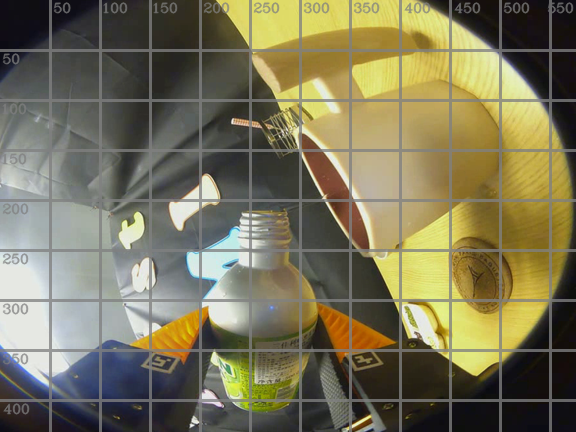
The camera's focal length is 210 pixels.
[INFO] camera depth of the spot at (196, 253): 77 cm.
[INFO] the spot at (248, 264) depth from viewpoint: 11 cm.
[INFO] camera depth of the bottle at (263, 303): 9 cm.
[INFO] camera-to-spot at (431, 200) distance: 7 cm.
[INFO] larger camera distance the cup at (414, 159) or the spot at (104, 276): The spot at (104, 276).
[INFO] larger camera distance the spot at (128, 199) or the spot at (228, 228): The spot at (128, 199).
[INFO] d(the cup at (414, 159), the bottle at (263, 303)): 10 cm.
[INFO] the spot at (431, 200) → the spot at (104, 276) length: 157 cm.
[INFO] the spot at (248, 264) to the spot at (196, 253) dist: 76 cm.
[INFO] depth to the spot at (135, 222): 97 cm.
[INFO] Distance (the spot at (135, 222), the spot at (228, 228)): 67 cm.
